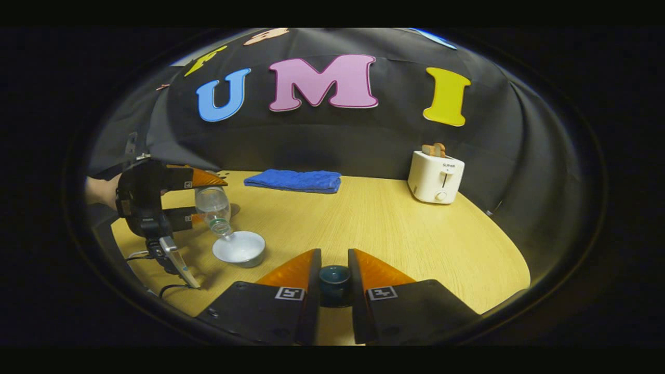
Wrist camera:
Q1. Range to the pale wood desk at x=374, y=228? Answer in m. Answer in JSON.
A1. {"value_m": 0.342}

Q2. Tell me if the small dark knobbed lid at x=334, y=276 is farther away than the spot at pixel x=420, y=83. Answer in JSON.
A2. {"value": false}

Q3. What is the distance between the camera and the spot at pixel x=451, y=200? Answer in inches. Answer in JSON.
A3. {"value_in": 16.0}

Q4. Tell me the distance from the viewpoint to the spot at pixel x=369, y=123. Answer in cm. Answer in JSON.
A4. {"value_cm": 51.8}

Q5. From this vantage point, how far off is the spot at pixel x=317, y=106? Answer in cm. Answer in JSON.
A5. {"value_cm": 51.0}

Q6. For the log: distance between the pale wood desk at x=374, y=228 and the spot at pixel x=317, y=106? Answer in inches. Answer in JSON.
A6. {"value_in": 18.9}

